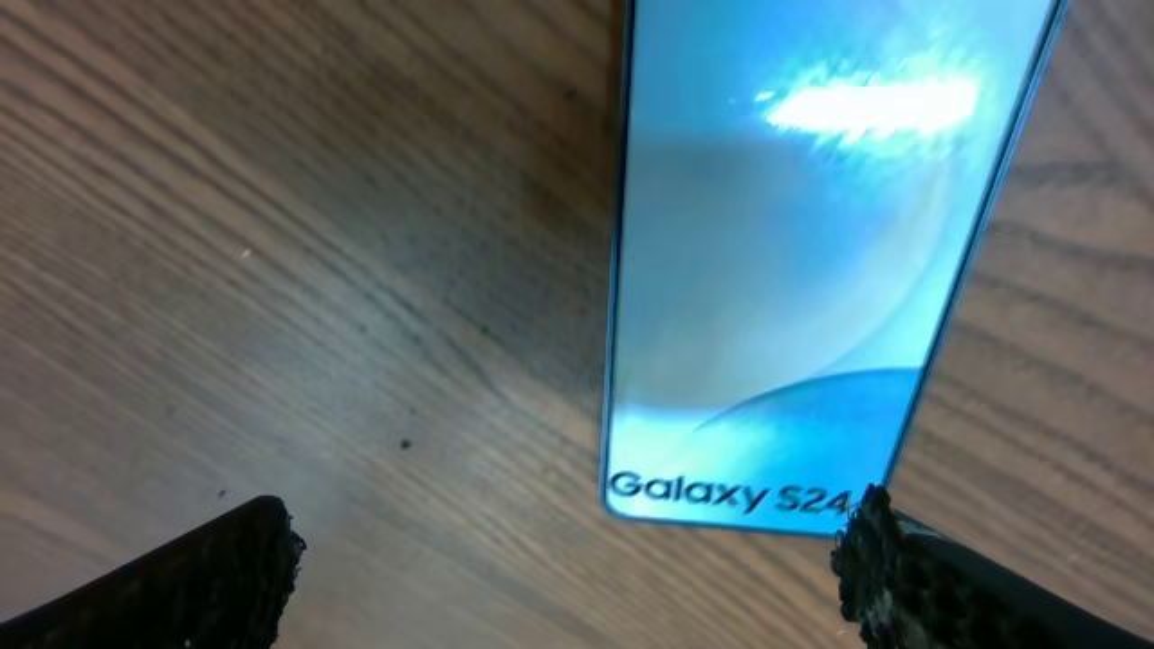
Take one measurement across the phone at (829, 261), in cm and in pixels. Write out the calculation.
Physical span: about 7.4 cm
Edges: (615, 250), (966, 269)
Apparent span = sqrt((966 - 615)^2 + (269 - 250)^2) = 352 px
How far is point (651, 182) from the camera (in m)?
0.121
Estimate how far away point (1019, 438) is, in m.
0.153
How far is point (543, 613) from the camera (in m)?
0.204
